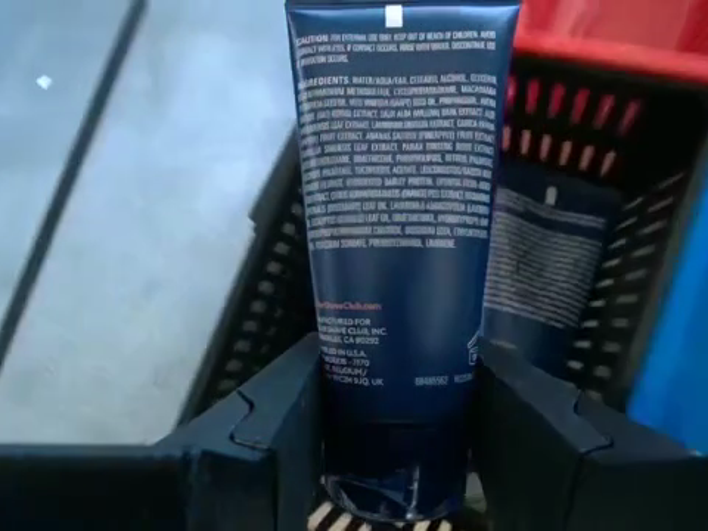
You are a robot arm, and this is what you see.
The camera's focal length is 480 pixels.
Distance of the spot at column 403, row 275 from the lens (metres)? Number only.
0.082

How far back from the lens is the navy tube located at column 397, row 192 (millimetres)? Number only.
81

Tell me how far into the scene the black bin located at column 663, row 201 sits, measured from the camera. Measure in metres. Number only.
0.127

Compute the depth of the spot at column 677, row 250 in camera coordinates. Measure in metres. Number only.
0.112

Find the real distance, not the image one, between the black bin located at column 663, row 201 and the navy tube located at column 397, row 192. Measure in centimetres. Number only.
8.8

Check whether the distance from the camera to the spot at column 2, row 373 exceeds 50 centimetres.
Yes.

